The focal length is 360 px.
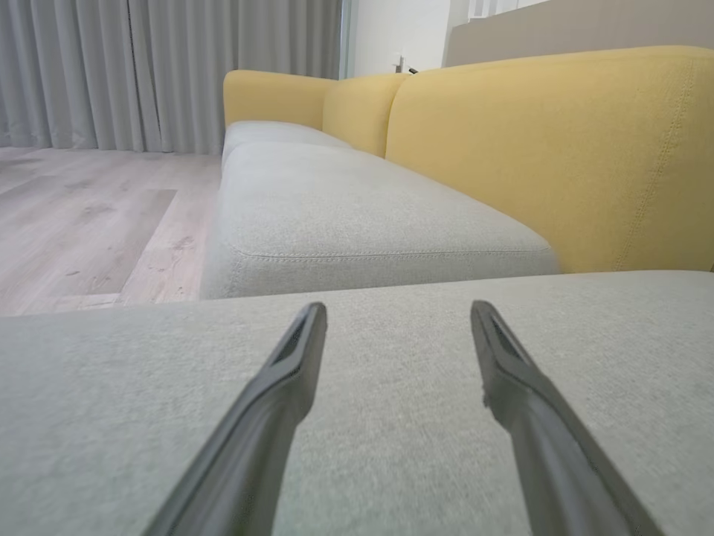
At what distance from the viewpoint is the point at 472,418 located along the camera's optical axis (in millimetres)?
153

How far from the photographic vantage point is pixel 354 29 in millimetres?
2838

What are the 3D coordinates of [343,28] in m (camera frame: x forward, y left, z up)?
(3.168, 0.111, 2.041)

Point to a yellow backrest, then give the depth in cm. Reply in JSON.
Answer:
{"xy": [575, 157], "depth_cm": 62.5}

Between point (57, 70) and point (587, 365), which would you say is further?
point (57, 70)

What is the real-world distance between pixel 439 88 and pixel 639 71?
0.643 m

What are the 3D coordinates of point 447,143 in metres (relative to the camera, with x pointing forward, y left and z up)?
(1.047, -0.264, 0.363)

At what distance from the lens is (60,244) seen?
1.271m

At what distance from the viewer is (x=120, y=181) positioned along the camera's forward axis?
2.139m

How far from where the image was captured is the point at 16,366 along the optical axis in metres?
0.183

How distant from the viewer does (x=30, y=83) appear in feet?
9.159

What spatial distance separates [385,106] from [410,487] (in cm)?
156.4

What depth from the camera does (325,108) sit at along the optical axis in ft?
8.095

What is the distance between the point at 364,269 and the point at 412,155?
0.897 metres

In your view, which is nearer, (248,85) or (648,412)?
(648,412)

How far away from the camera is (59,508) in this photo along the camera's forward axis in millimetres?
115

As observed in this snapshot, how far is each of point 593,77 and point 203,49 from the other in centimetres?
321.2

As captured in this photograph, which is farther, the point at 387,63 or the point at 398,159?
the point at 387,63
